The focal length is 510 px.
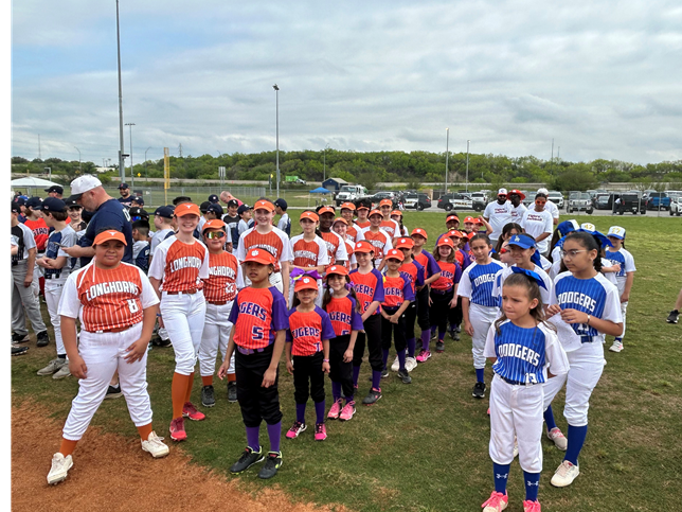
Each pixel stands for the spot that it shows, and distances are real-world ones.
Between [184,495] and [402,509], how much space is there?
5.97ft

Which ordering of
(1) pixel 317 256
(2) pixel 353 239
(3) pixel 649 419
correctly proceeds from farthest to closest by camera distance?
(2) pixel 353 239, (1) pixel 317 256, (3) pixel 649 419

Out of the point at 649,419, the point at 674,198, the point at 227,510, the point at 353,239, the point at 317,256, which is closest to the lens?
the point at 227,510

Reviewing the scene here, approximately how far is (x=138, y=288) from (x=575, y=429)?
4018mm

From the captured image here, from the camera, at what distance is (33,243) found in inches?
309

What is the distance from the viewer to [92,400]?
15.3 ft

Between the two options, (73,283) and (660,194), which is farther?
(660,194)

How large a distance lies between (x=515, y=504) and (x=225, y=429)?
298 centimetres

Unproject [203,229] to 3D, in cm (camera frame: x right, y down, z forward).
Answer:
(-157, -31, 596)

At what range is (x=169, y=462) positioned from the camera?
16.0 ft

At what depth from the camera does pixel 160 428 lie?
555cm

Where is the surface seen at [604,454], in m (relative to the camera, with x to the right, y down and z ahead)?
(2.51, 1.89, 4.70)

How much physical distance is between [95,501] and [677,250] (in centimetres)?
2094

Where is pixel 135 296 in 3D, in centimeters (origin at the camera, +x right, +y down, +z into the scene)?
(-184, 36, 472)

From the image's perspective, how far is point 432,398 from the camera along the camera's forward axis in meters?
6.12

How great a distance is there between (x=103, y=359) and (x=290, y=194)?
5909 centimetres

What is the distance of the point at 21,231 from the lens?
7938mm

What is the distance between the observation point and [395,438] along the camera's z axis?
5155 mm

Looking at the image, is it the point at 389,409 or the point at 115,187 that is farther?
the point at 115,187

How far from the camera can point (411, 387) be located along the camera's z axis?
21.2ft

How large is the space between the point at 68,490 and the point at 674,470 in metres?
5.31

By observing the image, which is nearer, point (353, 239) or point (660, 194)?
point (353, 239)

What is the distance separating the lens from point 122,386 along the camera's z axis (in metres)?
4.88
